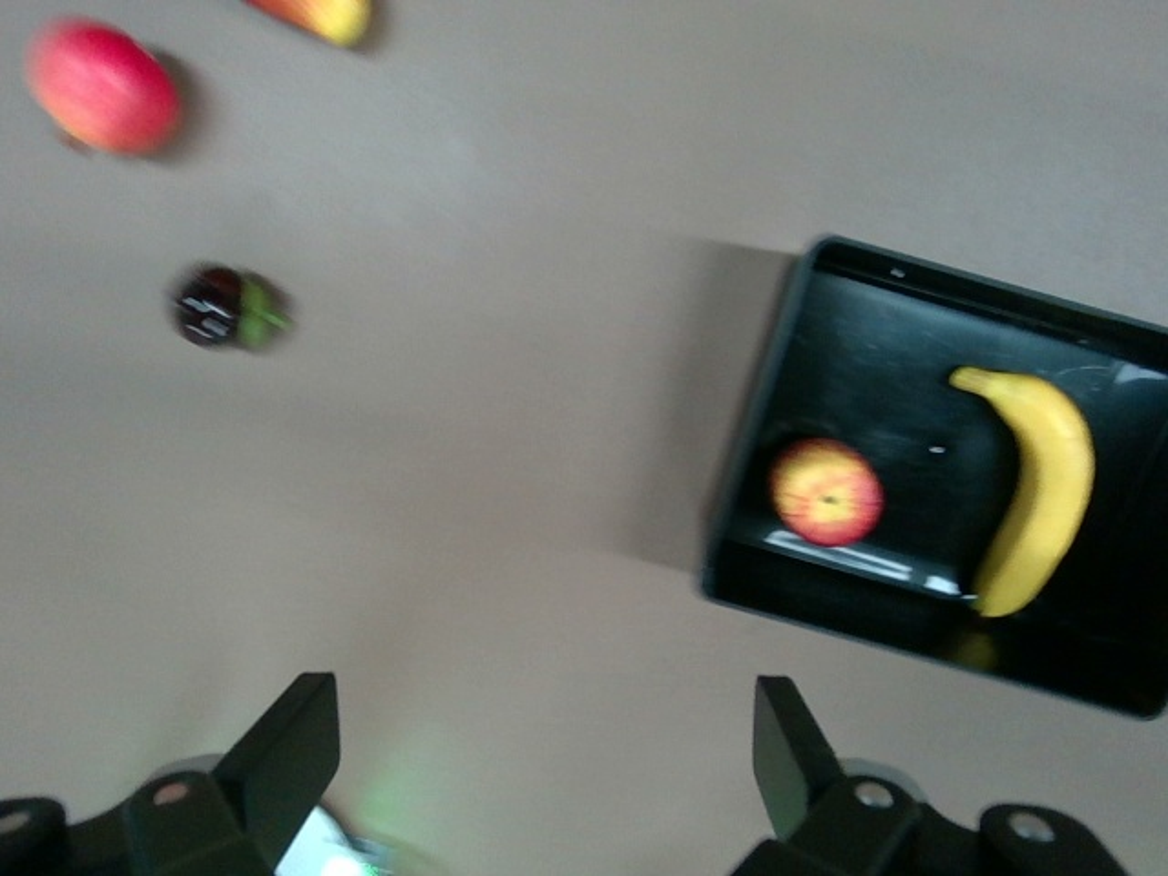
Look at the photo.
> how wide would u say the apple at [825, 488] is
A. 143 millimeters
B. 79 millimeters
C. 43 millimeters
B
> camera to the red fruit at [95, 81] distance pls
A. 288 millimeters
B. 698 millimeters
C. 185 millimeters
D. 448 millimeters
D
